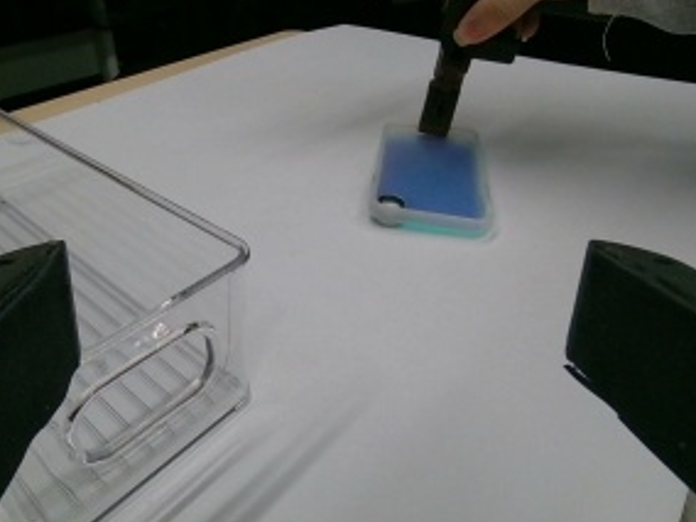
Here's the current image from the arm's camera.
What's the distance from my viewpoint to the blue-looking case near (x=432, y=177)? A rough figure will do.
Maybe 38cm.

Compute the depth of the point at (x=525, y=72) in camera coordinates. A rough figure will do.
Roughly 59cm from the viewpoint.

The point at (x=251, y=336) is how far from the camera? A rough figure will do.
25cm from the camera.

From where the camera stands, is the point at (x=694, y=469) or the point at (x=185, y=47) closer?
The point at (x=694, y=469) is closest.

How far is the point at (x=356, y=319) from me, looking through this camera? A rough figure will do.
26cm or so.

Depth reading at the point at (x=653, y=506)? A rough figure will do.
It's about 20cm away.

